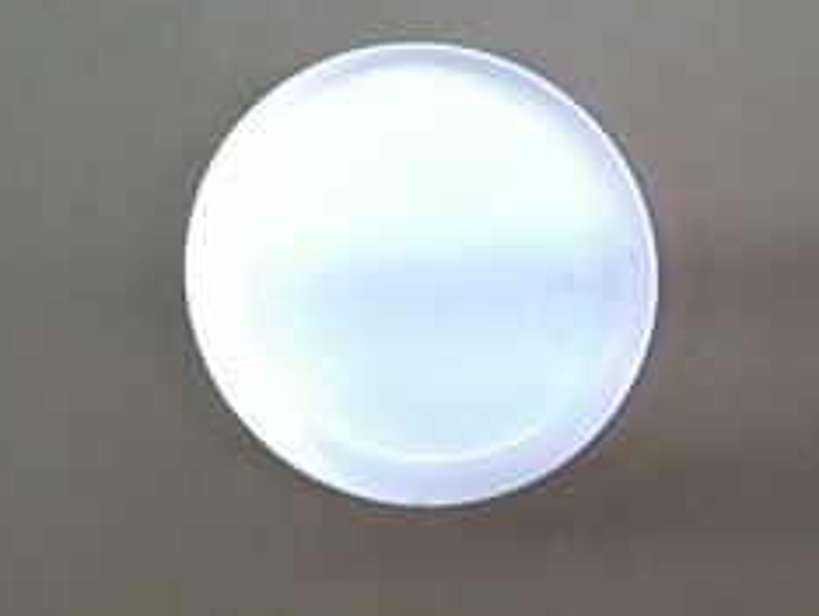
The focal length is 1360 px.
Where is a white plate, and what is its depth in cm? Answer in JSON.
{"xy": [421, 267], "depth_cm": 54.8}
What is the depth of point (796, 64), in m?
0.531
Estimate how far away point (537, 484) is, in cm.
57.4
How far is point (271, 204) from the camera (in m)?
0.541
